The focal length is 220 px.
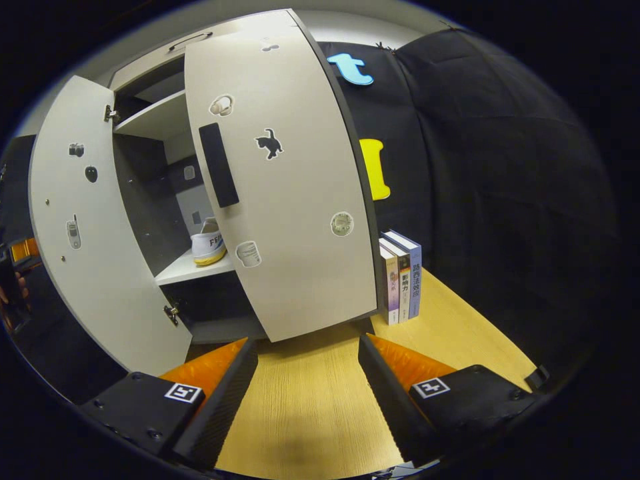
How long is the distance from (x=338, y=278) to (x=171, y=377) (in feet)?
1.202

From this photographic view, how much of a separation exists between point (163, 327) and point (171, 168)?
1.794ft

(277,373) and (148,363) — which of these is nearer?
(148,363)

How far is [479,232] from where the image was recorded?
72.2 cm

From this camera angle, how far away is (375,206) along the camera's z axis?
2.901ft

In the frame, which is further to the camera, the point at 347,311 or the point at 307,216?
the point at 347,311

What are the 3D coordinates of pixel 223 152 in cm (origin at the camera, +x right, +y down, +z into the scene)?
(-14.1, -15.1, 26.6)

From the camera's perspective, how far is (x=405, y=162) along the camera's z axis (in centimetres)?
85.5

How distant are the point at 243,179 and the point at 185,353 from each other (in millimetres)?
476

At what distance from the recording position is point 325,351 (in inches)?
19.08

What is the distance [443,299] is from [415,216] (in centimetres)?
50.3

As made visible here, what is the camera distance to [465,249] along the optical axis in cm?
81.3

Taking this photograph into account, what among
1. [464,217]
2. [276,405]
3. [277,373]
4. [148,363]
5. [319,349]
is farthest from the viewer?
[464,217]

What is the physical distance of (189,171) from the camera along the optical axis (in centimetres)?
54.4

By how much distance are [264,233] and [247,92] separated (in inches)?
11.62

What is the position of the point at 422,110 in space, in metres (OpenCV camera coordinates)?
(0.514, -0.712, 0.748)

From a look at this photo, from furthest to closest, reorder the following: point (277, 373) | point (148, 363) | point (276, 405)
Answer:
point (277, 373) > point (276, 405) > point (148, 363)

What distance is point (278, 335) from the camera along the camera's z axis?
1.406ft

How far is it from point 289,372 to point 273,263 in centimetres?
33.0

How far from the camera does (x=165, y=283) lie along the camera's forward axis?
0.377m

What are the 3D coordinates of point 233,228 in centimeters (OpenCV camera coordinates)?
(-14.9, -2.4, 34.1)

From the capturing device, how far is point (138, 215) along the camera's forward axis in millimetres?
360

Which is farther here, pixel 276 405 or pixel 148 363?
pixel 276 405
